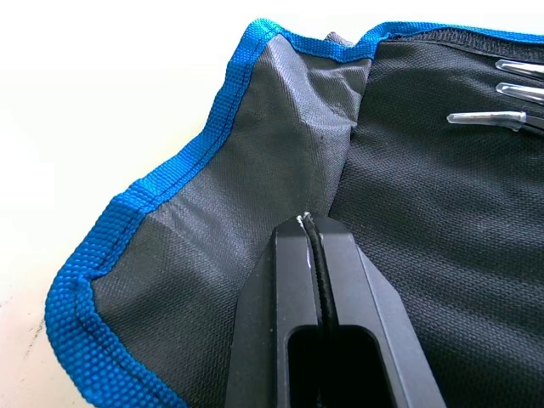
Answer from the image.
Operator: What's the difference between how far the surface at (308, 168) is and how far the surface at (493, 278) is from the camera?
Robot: 22 millimeters
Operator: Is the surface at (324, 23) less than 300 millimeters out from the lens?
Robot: Yep
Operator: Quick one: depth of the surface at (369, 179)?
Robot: 113 millimeters
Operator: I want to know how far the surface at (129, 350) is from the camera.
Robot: 75 millimeters
